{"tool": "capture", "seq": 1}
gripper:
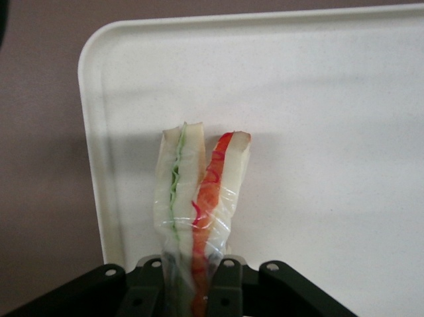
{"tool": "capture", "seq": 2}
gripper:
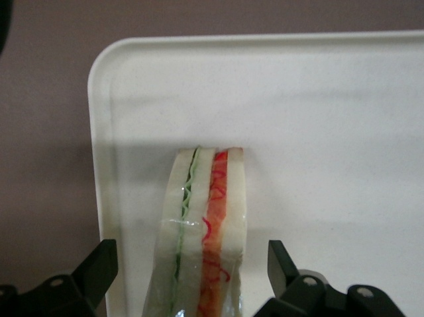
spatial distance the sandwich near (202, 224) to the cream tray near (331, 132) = 11.8 cm
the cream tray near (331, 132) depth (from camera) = 18.3 cm
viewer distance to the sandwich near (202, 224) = 12.8 cm
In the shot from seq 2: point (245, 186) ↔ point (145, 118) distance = 9.0 cm
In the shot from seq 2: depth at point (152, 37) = 18.1 cm
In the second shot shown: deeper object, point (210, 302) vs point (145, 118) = point (145, 118)
